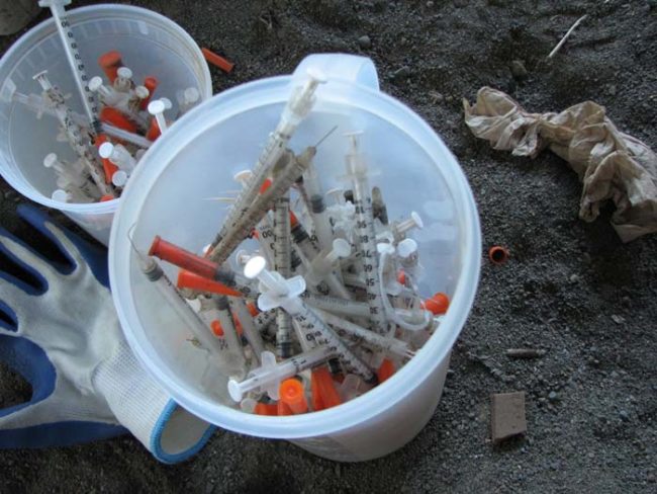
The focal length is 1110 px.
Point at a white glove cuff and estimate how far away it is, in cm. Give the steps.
Pixel: (149, 409)
Opposite edges: (101, 363), (194, 454)
Apparent size = √((194 - 101)² + (454 - 363)²) = 130 px
Physical size ≈ 6.6 cm
Depth = focal length · physical size / apparent size = 1110 · 6.6 / 130 = 56.4 cm
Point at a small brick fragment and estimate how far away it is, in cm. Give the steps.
Pixel: (507, 415)
Opposite edges: (502, 440), (511, 393)
Apparent size = √((511 - 502)² + (440 - 393)²) = 48 px
Physical size ≈ 2.3 cm
Depth = focal length · physical size / apparent size = 1110 · 2.3 / 48 = 53.2 cm
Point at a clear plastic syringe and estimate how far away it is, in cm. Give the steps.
Pixel: (366, 236)
Opposite edges: (352, 135), (380, 333)
Apparent size = √((380 - 352)² + (333 - 135)²) = 200 px
Physical size ≈ 8.5 cm
Depth = focal length · physical size / apparent size = 1110 · 8.5 / 200 = 47.2 cm
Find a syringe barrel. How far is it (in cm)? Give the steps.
Pixel: (183, 309)
Opposite edges: (149, 265), (217, 353)
Apparent size = √((217 - 149)² + (353 - 265)²) = 111 px
Physical size ≈ 4.9 cm
Depth = focal length · physical size / apparent size = 1110 · 4.9 / 111 = 49.0 cm
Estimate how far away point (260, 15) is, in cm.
63.8
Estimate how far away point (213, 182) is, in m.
0.515
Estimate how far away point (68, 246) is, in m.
0.598
